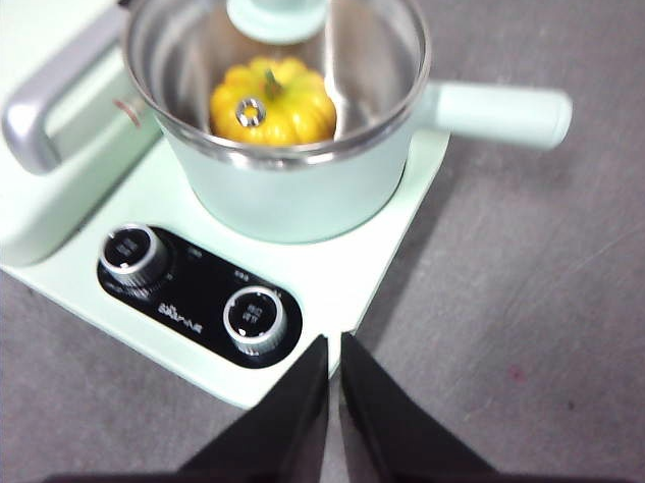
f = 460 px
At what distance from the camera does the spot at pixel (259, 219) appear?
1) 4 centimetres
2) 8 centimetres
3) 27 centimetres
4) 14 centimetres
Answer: 3) 27 centimetres
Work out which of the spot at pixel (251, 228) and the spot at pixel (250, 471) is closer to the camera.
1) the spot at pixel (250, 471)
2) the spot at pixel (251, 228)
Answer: 1) the spot at pixel (250, 471)
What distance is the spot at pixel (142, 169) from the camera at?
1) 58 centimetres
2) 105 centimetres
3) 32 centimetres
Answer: 3) 32 centimetres
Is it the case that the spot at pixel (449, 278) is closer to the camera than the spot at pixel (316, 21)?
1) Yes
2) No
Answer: 2) No
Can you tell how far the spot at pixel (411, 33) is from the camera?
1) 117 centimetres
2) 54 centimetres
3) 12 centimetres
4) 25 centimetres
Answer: 4) 25 centimetres
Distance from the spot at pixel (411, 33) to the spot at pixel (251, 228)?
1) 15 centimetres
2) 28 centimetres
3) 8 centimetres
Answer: 1) 15 centimetres
